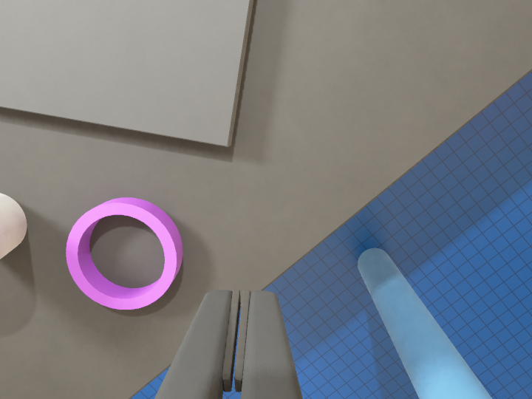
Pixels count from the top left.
How close are the fingertips to the roll of tape at (96, 279), distance-wise? I need it in millimetres.
=> approximately 320 mm
sideways move needed to align with the box at (127, 63)? I need it in millimetres.
=> left by 111 mm
Compute the distance along the gripper's forward axis from the finger tips to the box at (127, 63). I need it in millimetres.
=> approximately 264 mm
Looking down the gripper's axis, how far ahead of the tips is the surface at (249, 102)? I need it in millimetres.
=> approximately 275 mm
How far do I need to slide sideways to line up with the surface at (281, 134)? I need it in millimetres.
=> right by 12 mm
Is the robot's tool lined up with the surface at (249, 102), allowing 30 mm of error? Write 1 for yes and 0 for no.
=> 0
Forward gap along the gripper's axis between gripper tips and the surface at (281, 134)? I need it in millimetres.
=> approximately 265 mm
Is the surface at (336, 50) within a radius of 390 mm around the gripper fingertips? Write 1 for yes and 0 for no.
=> 1
